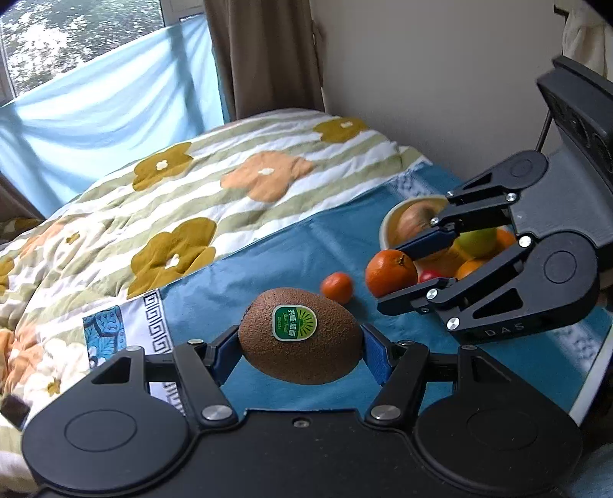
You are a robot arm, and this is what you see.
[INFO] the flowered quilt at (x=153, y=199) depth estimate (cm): 85.6
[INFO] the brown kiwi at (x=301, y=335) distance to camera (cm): 12.5
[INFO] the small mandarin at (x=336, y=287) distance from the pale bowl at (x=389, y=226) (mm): 115
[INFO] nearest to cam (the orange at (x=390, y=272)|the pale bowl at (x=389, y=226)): orange
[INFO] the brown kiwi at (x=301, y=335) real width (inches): 2.4
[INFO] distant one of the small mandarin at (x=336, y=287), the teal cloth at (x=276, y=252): teal cloth
